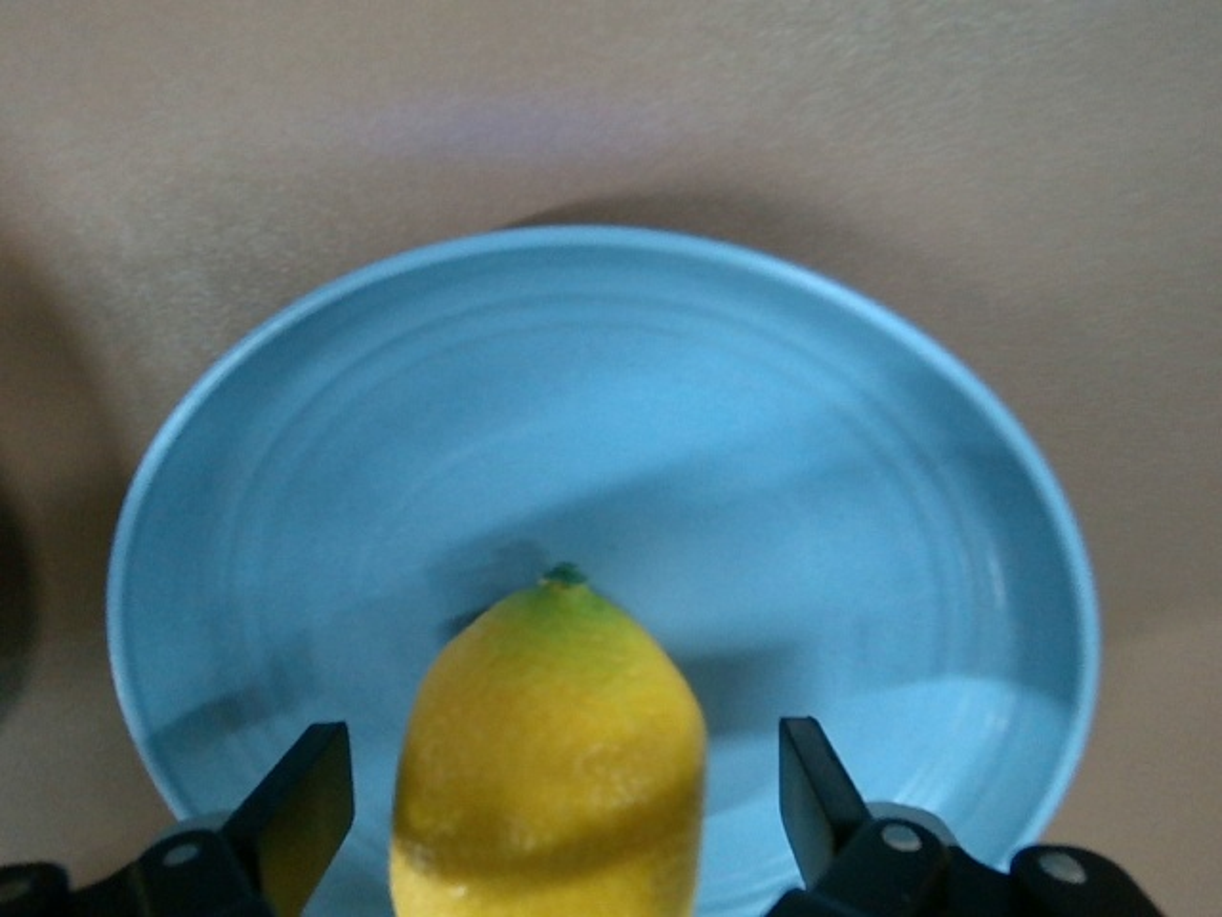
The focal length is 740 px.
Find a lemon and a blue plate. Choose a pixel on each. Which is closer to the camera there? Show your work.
Lemon: at (548, 788), depth ≈ 12.0 cm
Blue plate: at (680, 415), depth ≈ 14.6 cm
Compare the depths: 12.0 < 14.6
Closer: lemon
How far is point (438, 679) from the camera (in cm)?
13.7
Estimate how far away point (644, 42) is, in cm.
12.9
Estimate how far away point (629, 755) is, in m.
0.126
